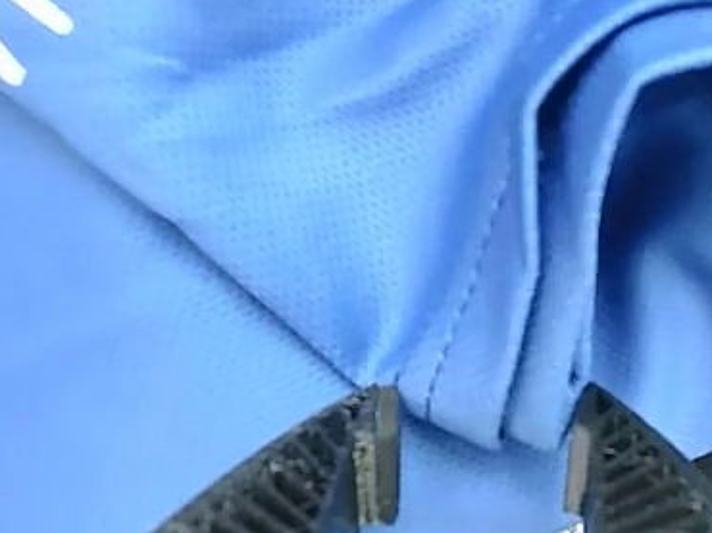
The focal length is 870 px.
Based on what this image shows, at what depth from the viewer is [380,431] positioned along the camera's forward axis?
0.394ft

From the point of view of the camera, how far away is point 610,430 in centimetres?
11.4

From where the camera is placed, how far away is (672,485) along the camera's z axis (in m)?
0.10

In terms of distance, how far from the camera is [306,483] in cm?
10.8

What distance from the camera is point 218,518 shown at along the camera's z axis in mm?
100

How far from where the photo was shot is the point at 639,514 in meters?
0.10

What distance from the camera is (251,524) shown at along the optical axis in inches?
3.94

